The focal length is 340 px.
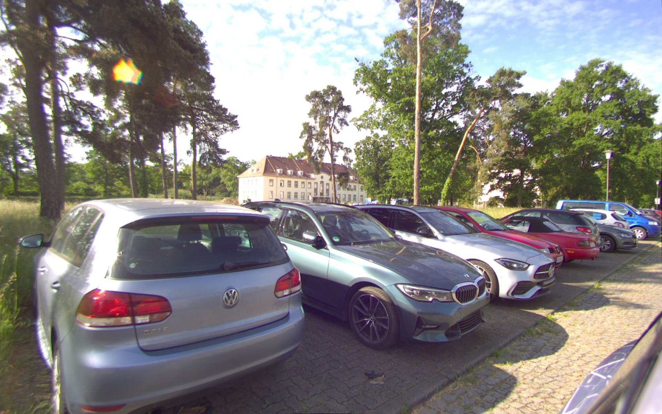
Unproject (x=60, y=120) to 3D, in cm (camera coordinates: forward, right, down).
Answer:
(861, -669, -199)

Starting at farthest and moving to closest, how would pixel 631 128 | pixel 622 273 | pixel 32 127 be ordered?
pixel 631 128, pixel 32 127, pixel 622 273

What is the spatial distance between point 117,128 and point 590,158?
74.2 meters

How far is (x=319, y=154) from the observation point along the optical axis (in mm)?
61698

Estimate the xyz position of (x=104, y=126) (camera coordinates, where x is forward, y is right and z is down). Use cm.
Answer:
(1009, -654, -218)

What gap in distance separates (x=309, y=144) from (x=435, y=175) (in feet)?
72.5

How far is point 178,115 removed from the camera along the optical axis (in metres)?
7.87

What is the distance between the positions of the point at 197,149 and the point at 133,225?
49.3 metres

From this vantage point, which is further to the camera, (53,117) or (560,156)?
(560,156)

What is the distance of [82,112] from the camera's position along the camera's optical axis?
9954 mm

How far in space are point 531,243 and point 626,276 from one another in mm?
3782

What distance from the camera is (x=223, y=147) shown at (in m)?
48.6

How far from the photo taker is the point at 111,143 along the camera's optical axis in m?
6.66

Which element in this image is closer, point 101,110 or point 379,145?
point 101,110

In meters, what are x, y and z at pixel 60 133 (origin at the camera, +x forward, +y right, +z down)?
(8.63, -6.71, -1.69)

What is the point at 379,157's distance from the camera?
255ft

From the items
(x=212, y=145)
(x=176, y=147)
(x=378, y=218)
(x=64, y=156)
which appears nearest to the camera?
(x=378, y=218)

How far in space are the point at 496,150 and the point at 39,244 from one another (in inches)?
2031

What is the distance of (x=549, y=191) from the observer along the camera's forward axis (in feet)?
220

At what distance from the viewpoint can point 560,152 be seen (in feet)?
205

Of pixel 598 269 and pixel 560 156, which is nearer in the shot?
pixel 598 269

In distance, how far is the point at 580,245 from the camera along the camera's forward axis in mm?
8463

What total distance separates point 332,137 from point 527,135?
31657 mm
